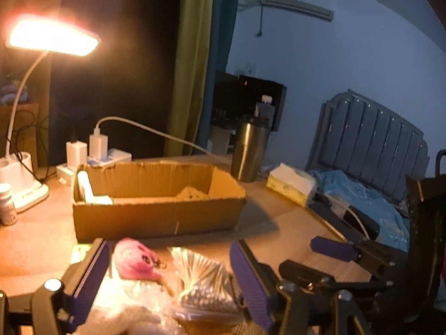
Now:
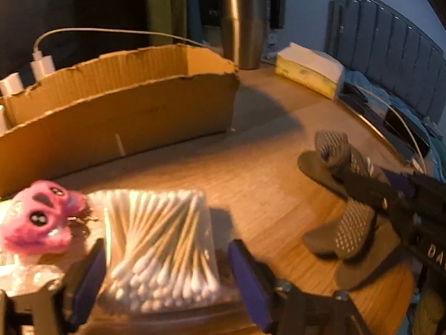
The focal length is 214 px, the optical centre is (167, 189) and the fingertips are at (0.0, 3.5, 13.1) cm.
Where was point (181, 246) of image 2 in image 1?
[217, 281]
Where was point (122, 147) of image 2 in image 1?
[177, 229]
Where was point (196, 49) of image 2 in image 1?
[220, 171]
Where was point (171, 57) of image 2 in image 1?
[203, 172]
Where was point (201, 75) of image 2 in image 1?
[230, 198]
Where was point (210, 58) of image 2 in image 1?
[228, 180]
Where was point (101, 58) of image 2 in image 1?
[160, 163]
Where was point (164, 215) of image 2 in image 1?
[210, 268]
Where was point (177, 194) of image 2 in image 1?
[215, 260]
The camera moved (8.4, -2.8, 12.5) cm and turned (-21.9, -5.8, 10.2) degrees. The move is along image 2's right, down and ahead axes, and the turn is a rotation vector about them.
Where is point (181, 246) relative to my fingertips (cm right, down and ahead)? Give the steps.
In image 1: (217, 281)
Lens distortion: too large to triangulate
Depth by eye ~ 10.6 cm
Right of the camera = (x - centre x) * depth / focal length = (181 - 167) * 10.6 / 214 = 0.7 cm
Down from the camera = (y - centre y) * depth / focal length = (246 - 189) * 10.6 / 214 = 2.8 cm
Offset = (right, down, depth) - fingertips = (0.7, 2.8, 10.6) - (0.0, 3.5, 13.1) = (0.7, -0.7, -2.5) cm
Would the fingertips close on that exact spot? maybe
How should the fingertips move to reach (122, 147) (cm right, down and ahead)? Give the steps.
In image 1: (177, 229)
Lens distortion: small
With the camera's turn undone = (177, 229) rotated by (21.9, 5.8, -10.2) degrees = (199, 142)
Parallax in x = 199 - 122 = 77 px
Pixels from centre = 199 - 167 = 32 px
Depth = (focal length * move right - pixels from centre * move ahead) / parallax = (214 * 8.4 - 32 * 12.5) / 77 = (1797.6 - 400) / 77 = 1397.6 / 77 = 18.2 cm
Right of the camera ~ -4.0 cm
Down from the camera ~ -3.7 cm
Offset = (right, down, depth) - fingertips = (-4.0, -3.7, 18.2) - (0.0, 3.5, 13.1) = (-4.0, -7.2, 5.1) cm
Would the fingertips close on that exact spot? no
